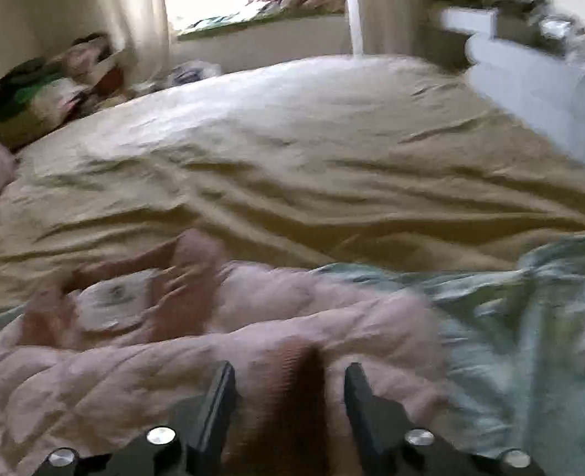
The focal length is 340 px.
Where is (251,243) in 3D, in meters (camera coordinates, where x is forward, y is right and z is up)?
(0.356, -0.043, -0.006)

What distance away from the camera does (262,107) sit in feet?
2.528

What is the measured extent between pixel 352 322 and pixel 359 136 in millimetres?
419

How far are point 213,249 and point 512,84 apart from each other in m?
1.666

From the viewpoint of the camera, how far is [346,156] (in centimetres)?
49.2

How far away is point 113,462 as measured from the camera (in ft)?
0.185

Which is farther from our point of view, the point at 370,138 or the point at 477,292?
the point at 370,138

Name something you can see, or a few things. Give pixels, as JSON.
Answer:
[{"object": "jacket", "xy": [126, 384]}]

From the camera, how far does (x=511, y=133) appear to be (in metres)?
0.526

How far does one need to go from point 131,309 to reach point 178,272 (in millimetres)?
64

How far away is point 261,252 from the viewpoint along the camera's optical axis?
0.348 meters

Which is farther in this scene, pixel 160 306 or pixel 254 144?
pixel 254 144

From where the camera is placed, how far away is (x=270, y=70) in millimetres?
1187

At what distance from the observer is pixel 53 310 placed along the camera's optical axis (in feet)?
0.903

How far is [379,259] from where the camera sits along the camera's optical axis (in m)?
0.315

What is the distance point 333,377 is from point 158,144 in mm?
666

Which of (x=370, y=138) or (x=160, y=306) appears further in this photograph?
(x=370, y=138)

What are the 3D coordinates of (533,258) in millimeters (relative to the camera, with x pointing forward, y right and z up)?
(270, 235, -10)
